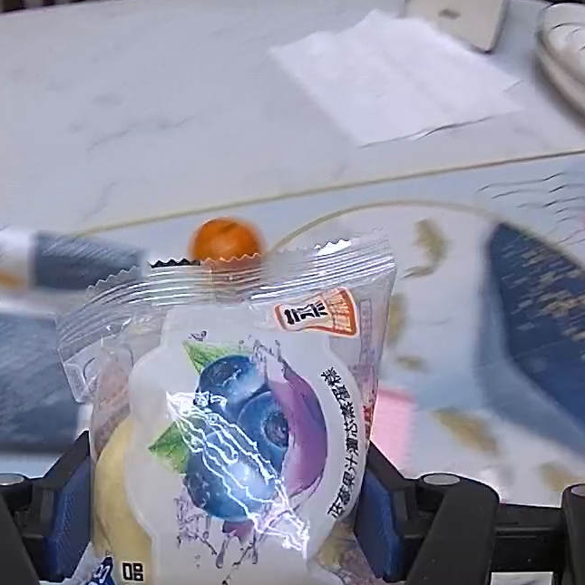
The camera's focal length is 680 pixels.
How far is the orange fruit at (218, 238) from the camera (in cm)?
34.0
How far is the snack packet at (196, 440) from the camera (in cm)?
12.8
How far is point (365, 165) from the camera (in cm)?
43.3
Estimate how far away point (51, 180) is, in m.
0.406
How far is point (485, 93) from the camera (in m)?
0.509
